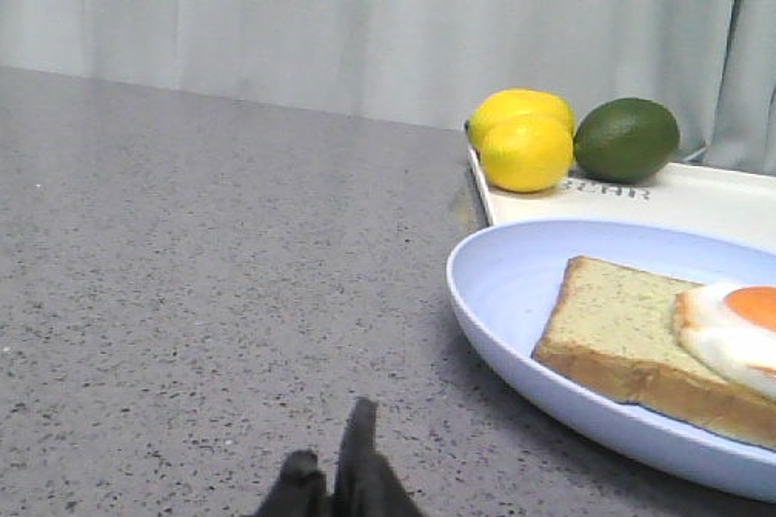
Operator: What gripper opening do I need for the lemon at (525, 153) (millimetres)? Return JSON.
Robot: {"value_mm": 66}
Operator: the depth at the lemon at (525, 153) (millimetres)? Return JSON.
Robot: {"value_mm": 529}
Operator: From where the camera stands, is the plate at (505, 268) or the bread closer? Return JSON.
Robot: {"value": "bread"}
